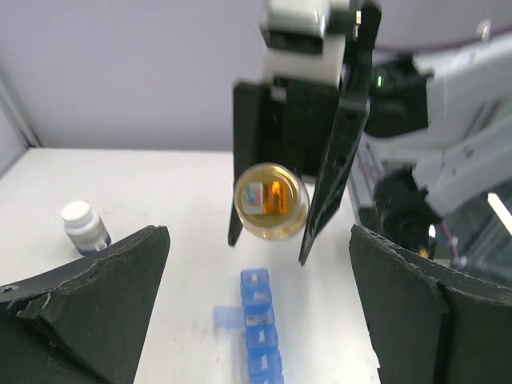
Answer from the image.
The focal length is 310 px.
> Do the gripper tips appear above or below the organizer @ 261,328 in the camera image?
above
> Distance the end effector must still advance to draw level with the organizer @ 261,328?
4.1 cm
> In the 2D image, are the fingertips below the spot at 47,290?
no
